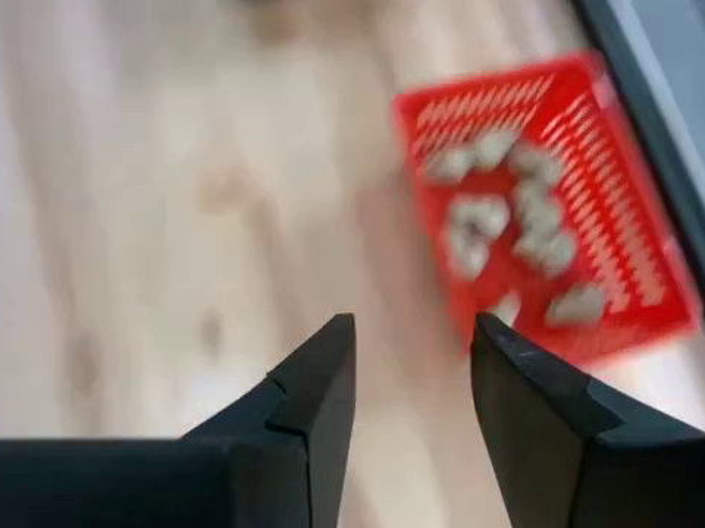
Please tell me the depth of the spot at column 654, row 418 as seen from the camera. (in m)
0.062 m.
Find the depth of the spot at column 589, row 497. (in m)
0.059 m.
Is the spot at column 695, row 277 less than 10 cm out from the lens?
No.
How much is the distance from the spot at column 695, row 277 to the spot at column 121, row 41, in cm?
37.4 cm.
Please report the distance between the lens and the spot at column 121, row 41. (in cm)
29.5 cm.
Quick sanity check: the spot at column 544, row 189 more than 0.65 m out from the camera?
No.
